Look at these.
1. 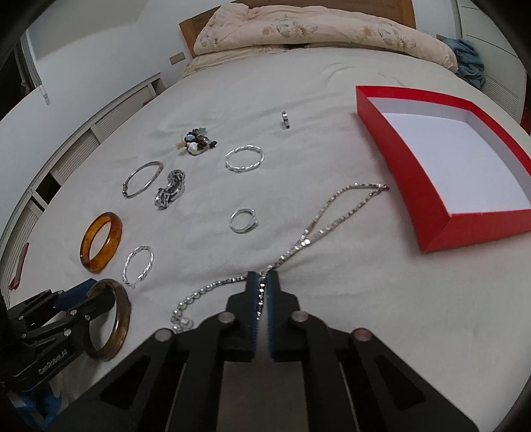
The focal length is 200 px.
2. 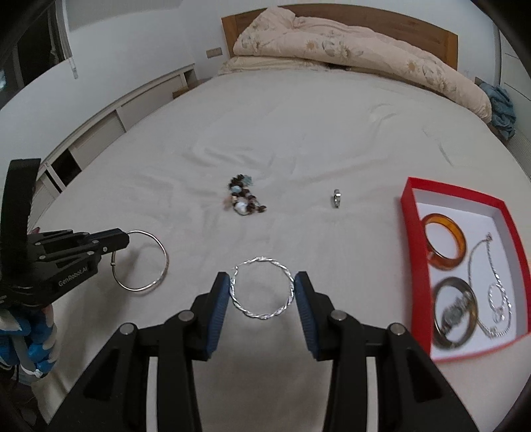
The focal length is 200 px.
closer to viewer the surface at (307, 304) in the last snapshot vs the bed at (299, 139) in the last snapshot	the surface at (307, 304) in the last snapshot
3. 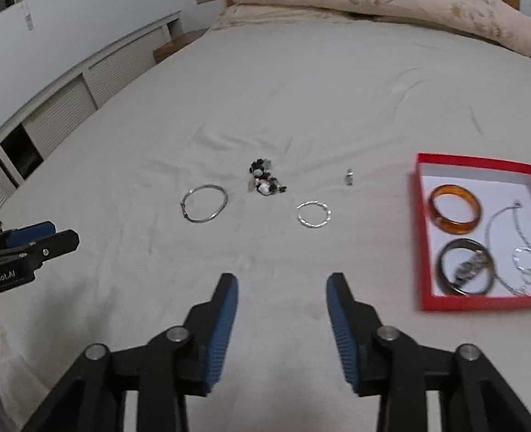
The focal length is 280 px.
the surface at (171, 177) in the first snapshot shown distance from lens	19.6cm
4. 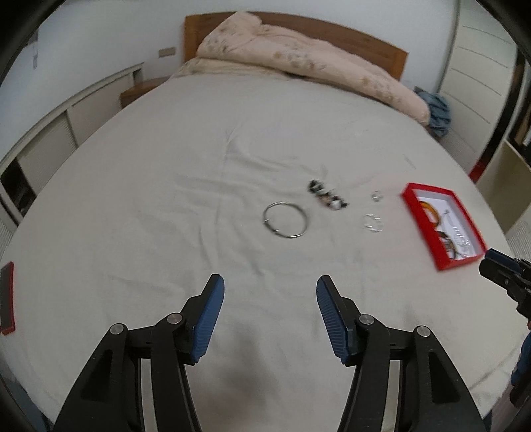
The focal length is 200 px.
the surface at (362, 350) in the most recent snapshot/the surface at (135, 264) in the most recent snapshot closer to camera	the surface at (362, 350) in the most recent snapshot
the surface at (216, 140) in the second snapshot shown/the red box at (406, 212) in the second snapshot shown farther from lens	the surface at (216, 140) in the second snapshot shown
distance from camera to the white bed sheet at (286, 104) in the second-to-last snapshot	52.8cm
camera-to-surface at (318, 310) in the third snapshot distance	26.0cm
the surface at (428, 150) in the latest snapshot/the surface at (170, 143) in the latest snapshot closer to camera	the surface at (170, 143) in the latest snapshot
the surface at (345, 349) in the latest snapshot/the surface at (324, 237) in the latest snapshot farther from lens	the surface at (324, 237) in the latest snapshot
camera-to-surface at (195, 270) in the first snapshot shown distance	12.9cm
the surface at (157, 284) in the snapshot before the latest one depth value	31.3cm
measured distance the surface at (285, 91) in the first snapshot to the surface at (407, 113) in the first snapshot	21.1cm
